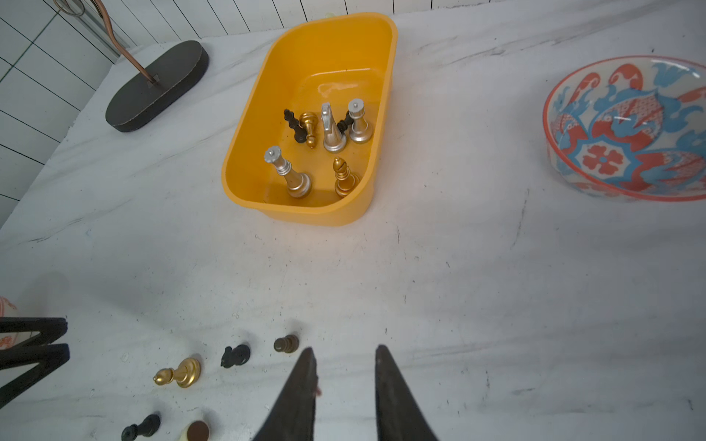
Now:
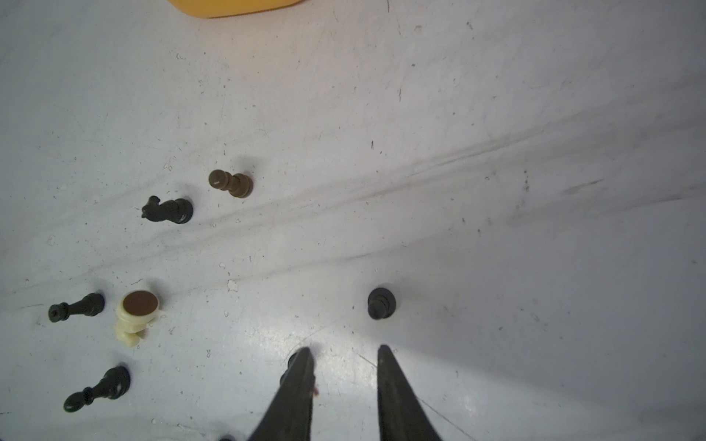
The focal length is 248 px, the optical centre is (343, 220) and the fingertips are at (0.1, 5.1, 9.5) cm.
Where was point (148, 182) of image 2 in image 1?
[218, 324]
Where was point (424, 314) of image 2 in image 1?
out of view
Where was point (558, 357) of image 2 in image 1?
out of view
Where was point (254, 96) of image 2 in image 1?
[306, 277]
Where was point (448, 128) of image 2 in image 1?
[436, 329]
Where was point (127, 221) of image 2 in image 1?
[194, 353]
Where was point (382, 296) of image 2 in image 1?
out of view
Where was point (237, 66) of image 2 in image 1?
[297, 253]
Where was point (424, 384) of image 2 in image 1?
out of view
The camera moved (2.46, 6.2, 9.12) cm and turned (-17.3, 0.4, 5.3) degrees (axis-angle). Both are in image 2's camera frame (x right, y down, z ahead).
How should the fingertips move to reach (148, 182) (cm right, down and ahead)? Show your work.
Match in image 1: (218, 324)
Lens distortion: small
Without the rotation = (218, 324) rotated by (17.3, -0.4, -5.3) degrees = (232, 254)
Shift in x = 232 - 148 = 84 px
Pixels from centre = 232 - 343 = -111 px
Depth = (focal length × move right - pixels from centre × move ahead) / shift = (248 × 2.46 - (-111) × 9.12) / 84 = (610.08 - (-1012.32)) / 84 = 1622.4 / 84 = 19.3 cm
Right of the camera ≈ -15.2 cm
Down from the camera ≈ -2.7 cm
From the fingertips = (right, down, depth) - fingertips = (-15.2, -2.7, 19.3) - (0.1, 5.1, 9.5) = (-15.3, -7.8, 9.8) cm
Between the fingers? no
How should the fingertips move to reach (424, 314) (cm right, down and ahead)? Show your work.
Match in image 1: out of view, so can't triangulate
Estimated depth ≈ 13.6 cm
Right of the camera ≈ 4.5 cm
Down from the camera ≈ 4.9 cm
From the fingertips = (right, down, depth) - fingertips = (4.5, 4.9, 13.6) - (0.1, 5.1, 9.5) = (4.4, -0.2, 4.1) cm
Between the fingers? no
